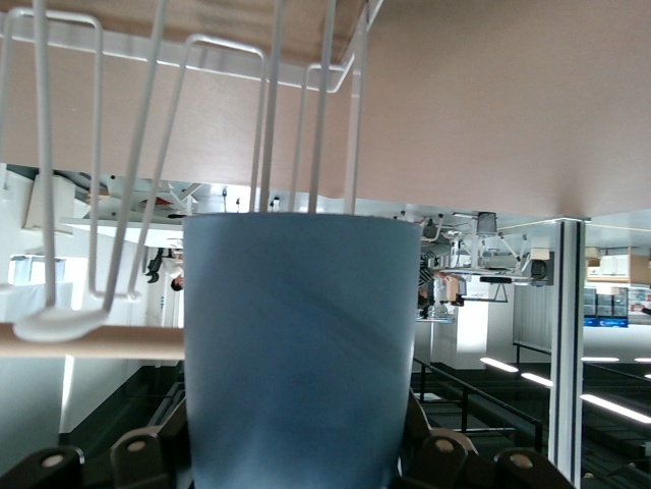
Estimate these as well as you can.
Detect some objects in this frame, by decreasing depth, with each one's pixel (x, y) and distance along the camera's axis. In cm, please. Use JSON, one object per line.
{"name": "metal post", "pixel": [565, 439], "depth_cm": 75.7}
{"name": "wooden rod", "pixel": [139, 342], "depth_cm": 16.2}
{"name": "white wire rack", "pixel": [51, 324], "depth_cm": 11.5}

